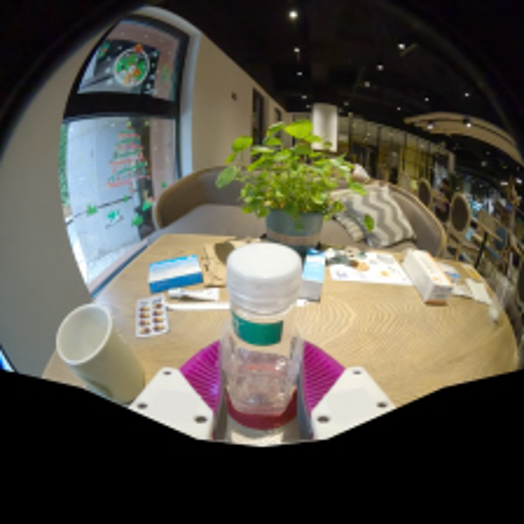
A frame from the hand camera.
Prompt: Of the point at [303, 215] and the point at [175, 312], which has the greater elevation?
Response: The point at [303, 215].

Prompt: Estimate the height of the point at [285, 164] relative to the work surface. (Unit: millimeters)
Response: 207mm.

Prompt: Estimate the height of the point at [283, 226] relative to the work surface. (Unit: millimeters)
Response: 83mm.

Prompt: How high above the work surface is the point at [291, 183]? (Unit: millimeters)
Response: 173mm.

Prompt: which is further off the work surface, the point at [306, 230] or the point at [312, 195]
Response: The point at [312, 195].

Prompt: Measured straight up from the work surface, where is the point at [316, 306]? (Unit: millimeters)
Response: 0mm.

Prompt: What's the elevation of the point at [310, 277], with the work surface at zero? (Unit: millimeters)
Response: 41mm.

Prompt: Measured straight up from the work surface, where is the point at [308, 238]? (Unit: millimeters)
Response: 59mm.

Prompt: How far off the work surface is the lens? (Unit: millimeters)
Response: 228mm.

